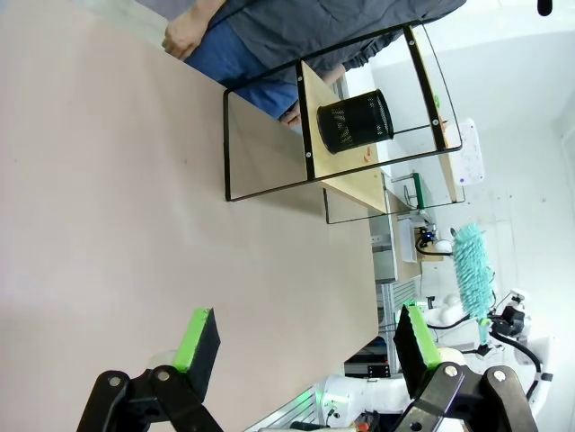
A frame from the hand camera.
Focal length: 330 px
- pixel [501, 16] camera distance: 179.7 centimeters.
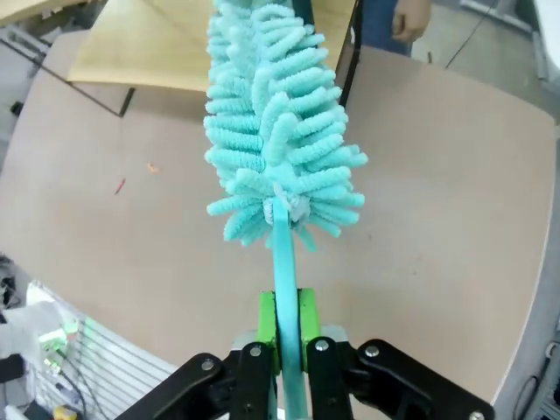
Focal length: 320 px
- pixel [222, 226] camera distance: 47.2 centimeters.
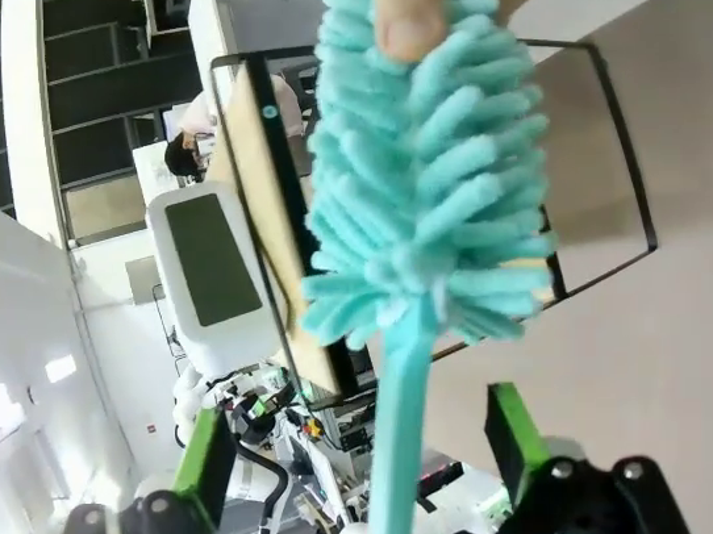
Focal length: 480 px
- pixel [74, 20] camera distance: 519.6 centimeters.
